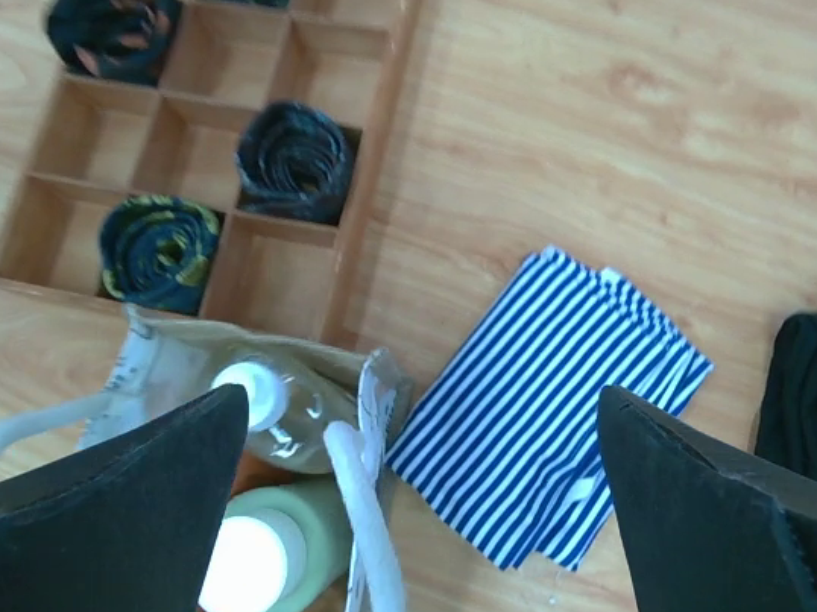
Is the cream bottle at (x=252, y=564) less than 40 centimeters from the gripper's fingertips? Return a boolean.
true
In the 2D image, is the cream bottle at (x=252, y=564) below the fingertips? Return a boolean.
true
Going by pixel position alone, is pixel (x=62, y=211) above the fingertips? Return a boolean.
true
